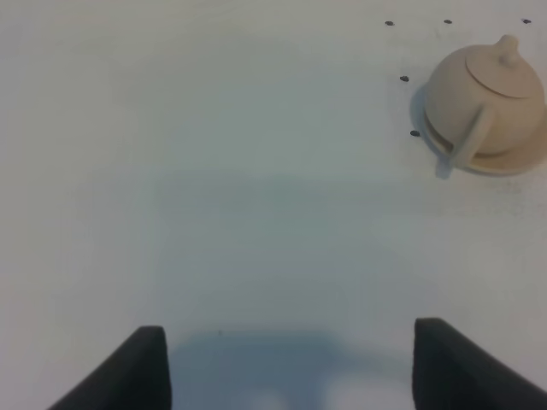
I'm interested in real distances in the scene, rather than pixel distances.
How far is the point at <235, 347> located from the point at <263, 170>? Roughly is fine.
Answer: 141 millimeters
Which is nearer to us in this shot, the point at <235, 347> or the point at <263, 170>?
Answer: the point at <235, 347>
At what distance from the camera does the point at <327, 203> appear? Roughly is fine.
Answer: 391 millimeters
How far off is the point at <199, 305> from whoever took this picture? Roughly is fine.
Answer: 342 millimeters
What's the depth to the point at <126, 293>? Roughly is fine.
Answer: 345 millimeters
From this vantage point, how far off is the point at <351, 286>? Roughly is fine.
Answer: 355 millimeters
